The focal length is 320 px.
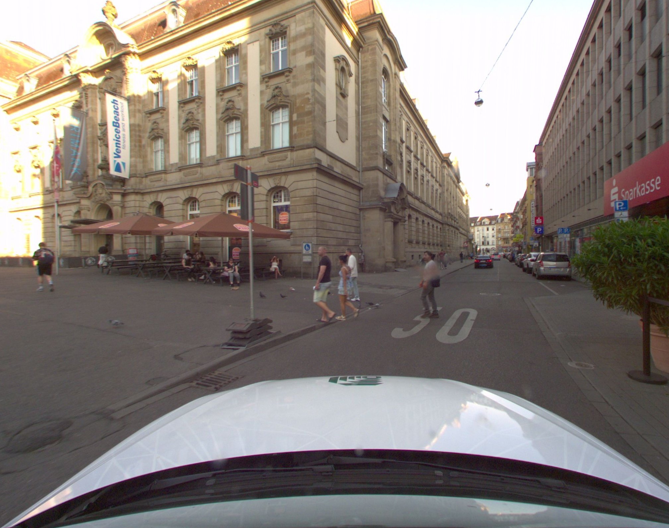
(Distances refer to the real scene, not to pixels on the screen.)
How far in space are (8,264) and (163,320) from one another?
29309 mm

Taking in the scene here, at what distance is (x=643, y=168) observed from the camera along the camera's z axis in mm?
12984

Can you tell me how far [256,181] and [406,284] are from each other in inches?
481

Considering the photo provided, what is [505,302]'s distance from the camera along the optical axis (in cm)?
970

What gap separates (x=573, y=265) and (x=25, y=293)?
622 inches

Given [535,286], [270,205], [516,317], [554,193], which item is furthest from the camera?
[554,193]

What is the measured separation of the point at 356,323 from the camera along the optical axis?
7.74 meters

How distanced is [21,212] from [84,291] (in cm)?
3288

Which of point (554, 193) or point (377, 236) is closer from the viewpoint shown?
point (377, 236)

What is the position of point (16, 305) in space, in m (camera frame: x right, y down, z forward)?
(-8.77, 1.11, 9.39)

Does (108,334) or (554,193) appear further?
(554,193)

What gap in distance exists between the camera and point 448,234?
55.5m

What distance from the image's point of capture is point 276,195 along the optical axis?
20201 millimetres

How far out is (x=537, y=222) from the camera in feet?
160

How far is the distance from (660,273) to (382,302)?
7558 mm

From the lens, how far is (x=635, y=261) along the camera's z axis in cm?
373

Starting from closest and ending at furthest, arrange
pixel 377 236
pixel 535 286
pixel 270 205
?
pixel 535 286 < pixel 270 205 < pixel 377 236

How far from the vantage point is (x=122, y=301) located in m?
10.2

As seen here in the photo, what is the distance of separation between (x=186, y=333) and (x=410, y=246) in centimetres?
2976

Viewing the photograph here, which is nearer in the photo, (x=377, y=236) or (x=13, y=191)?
(x=377, y=236)

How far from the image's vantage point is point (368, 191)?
77.8 feet

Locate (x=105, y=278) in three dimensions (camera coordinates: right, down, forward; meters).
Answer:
(-11.12, 0.69, 16.31)

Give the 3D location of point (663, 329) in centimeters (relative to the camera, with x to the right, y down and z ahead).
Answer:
(396, 77, 368)
